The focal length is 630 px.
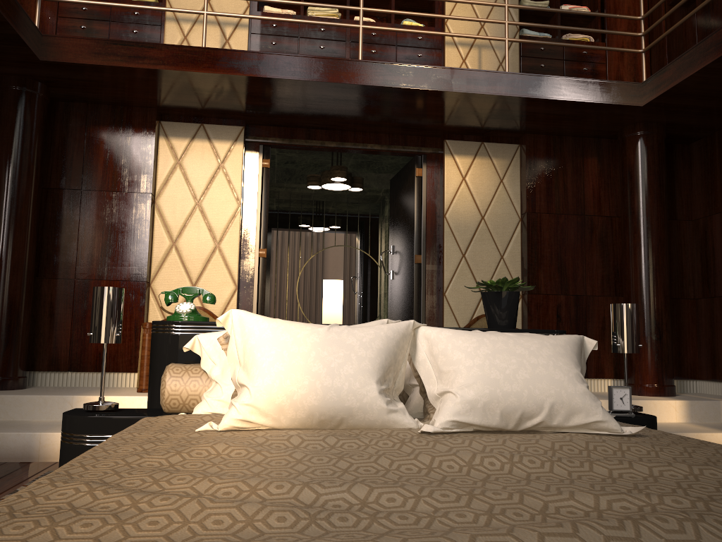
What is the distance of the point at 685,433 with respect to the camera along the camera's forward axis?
347 centimetres

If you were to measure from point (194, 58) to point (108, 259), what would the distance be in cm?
145

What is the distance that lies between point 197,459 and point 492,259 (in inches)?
150

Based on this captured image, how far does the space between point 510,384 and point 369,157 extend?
444 centimetres

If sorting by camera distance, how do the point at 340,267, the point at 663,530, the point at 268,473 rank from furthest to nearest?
the point at 340,267 > the point at 268,473 > the point at 663,530

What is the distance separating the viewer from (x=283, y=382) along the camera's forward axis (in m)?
1.47

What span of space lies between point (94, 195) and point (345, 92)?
184 cm

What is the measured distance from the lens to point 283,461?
3.67 ft

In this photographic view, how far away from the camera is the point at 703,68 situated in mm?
3589

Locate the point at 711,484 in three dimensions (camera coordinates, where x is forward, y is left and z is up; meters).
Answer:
(1.00, -0.56, -0.34)

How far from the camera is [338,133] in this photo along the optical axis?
15.6ft

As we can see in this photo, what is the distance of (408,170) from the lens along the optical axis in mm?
5038

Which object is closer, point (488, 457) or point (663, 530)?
point (663, 530)

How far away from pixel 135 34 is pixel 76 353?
2321mm

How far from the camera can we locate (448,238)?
466cm

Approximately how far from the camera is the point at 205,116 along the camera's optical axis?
178 inches

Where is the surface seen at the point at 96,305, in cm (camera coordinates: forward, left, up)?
(198, 84, -11)

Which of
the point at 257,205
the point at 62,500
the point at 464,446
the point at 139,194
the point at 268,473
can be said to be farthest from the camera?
the point at 257,205

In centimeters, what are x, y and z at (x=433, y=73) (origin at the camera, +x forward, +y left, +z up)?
(399, -46, 126)

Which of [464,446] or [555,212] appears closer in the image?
[464,446]

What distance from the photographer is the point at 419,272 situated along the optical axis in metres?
4.78

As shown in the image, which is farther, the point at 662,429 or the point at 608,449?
the point at 662,429

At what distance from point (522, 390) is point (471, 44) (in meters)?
3.94
